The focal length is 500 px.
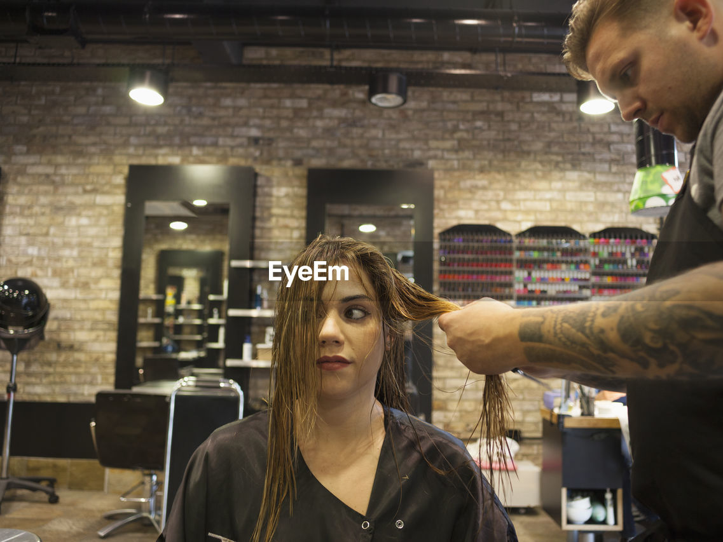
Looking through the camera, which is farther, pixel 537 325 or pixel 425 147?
pixel 425 147

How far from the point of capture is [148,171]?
4602 millimetres

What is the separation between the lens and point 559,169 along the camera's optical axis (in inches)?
183

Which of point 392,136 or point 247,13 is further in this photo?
point 392,136

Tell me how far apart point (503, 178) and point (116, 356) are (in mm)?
3871

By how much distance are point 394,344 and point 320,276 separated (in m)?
0.28

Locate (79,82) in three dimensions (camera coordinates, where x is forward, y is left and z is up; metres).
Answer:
(4.80, 2.67, 1.78)

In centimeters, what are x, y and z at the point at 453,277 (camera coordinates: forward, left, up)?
(192, -36, -3)

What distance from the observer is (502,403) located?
3.14 feet

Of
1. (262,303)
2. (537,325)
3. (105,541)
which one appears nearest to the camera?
(537,325)

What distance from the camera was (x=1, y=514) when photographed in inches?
149

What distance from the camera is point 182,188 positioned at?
15.1ft

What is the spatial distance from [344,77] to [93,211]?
2.63 meters

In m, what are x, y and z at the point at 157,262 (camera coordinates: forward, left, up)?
(4.56, 1.84, 0.07)

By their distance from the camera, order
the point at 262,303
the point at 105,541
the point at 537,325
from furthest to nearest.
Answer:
the point at 262,303 > the point at 105,541 > the point at 537,325

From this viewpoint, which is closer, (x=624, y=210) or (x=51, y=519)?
(x=51, y=519)

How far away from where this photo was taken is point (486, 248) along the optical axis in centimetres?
346

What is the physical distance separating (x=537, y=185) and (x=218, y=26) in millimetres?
3018

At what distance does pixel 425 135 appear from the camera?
4.68m

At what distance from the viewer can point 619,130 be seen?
4.69 m

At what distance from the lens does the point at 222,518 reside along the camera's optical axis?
1126 millimetres

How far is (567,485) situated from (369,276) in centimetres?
275

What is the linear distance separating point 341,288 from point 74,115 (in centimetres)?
487
